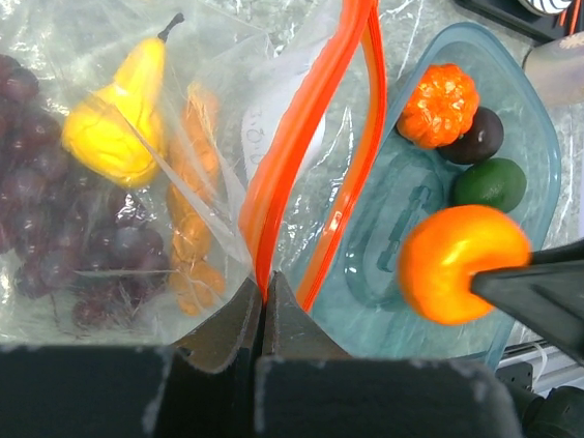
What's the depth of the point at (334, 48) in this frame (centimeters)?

13.4

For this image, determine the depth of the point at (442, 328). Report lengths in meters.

0.478

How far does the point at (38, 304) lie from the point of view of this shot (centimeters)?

25.4

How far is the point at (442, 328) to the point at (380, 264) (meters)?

0.131

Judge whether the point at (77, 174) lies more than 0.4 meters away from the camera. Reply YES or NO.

NO

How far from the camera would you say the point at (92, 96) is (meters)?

0.249

